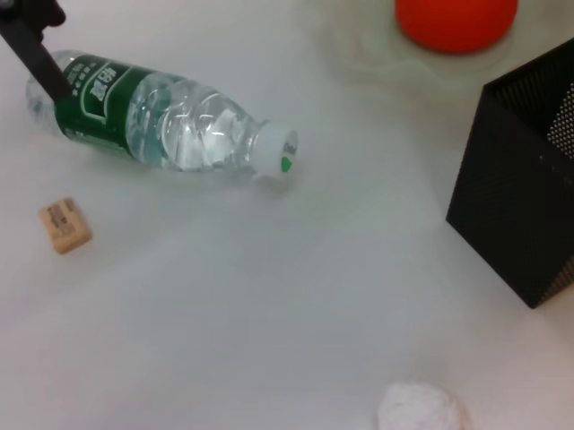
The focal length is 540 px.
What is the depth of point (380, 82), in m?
0.40
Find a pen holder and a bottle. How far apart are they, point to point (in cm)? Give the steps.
Pen holder: pixel (529, 179), depth ~ 23.9 cm
Bottle: pixel (162, 113), depth ~ 32.9 cm
Offset across the image ~ 18.7 cm
Depth offset = 32.9 - 23.9 = 9.0 cm
Distance = sqrt(offset across the image**2 + depth offset**2) = sqrt(18.7**2 + 9.0**2) = 20.8 cm
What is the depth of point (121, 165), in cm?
38.0
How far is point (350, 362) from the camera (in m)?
0.29
